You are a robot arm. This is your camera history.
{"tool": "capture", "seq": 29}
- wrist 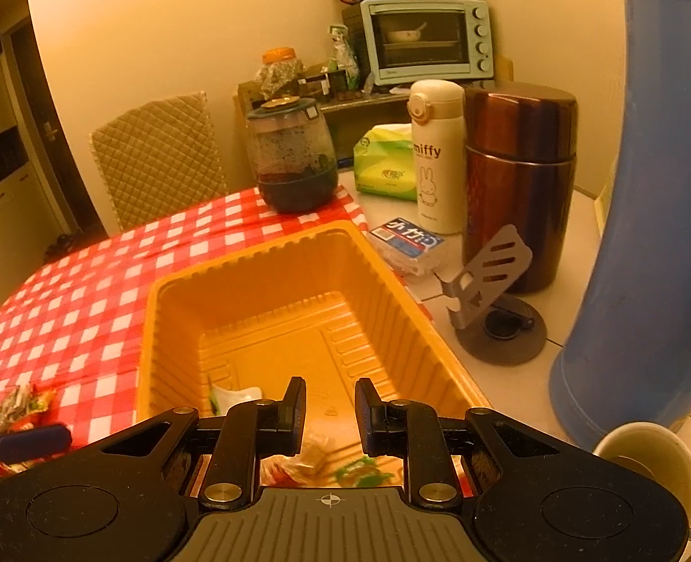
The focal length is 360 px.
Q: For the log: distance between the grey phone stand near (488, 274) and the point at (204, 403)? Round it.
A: 26 cm
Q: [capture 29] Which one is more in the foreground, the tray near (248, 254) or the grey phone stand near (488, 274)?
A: the grey phone stand
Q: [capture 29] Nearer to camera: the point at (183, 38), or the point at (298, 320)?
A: the point at (298, 320)
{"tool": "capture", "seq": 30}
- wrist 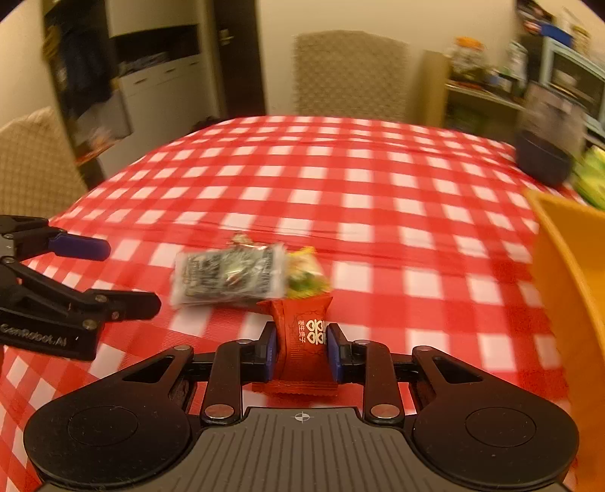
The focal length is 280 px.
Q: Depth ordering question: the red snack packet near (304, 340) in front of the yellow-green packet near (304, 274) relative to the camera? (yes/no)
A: yes
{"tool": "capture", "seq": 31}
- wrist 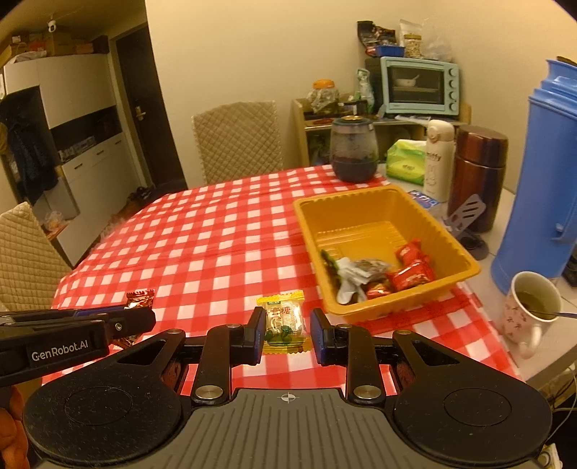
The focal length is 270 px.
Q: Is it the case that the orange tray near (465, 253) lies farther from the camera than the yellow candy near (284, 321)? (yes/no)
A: yes
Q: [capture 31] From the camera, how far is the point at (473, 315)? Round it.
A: 30 cm
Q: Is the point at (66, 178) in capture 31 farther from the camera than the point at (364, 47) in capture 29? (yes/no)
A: yes
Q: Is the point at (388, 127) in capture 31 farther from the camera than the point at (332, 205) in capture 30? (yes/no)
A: yes
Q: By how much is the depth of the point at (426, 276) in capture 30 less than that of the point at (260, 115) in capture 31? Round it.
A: 101 cm
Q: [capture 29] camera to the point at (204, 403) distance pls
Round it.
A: 29 cm
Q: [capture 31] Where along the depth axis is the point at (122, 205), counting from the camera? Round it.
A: 260 cm
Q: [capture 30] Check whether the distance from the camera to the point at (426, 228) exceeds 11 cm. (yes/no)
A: yes
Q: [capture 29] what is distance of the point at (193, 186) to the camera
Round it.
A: 113 cm
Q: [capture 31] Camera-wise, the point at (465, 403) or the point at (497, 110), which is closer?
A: the point at (465, 403)
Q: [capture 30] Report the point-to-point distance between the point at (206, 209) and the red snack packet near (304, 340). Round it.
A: 20 cm
